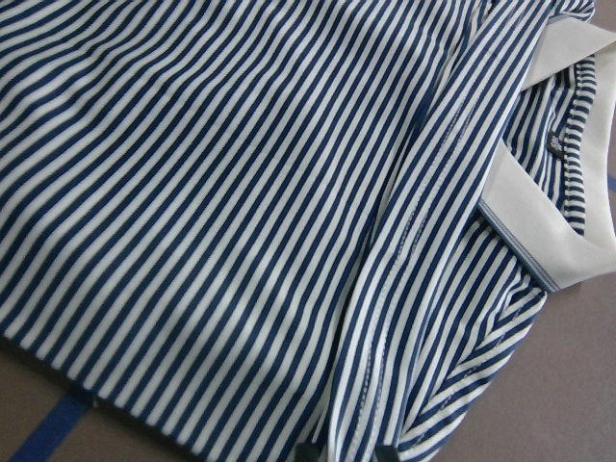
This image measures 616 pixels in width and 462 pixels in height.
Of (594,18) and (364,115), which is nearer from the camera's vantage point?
(364,115)

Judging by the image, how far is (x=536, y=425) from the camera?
7.96 inches

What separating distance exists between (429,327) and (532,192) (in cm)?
9.6

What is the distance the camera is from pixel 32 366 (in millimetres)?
158

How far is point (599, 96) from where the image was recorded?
27.5 cm

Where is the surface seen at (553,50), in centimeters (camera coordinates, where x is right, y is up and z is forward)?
(15.4, 11.3, 27.9)

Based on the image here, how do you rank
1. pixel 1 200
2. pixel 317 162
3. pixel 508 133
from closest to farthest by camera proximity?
pixel 1 200
pixel 317 162
pixel 508 133

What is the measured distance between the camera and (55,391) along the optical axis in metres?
0.157

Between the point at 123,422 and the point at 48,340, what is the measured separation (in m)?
0.040

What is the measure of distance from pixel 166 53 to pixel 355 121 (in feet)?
0.316

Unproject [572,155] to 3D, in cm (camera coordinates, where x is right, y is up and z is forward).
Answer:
(15.3, 4.3, 25.8)

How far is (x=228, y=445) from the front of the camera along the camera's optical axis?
0.163 metres

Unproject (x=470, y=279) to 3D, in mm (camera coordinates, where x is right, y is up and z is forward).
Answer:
(76, -24, 210)

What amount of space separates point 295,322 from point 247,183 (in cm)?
6.5

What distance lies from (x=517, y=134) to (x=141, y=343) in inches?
8.83

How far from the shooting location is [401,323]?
188mm

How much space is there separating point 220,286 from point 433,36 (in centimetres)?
19.4

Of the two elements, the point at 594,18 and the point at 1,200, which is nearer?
the point at 1,200

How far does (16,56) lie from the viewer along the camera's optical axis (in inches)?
7.33

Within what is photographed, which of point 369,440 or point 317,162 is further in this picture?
point 317,162

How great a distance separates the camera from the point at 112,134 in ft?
0.617

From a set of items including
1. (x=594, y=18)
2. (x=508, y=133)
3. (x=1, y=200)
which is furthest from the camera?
(x=594, y=18)

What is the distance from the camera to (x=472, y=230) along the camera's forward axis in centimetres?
22.1
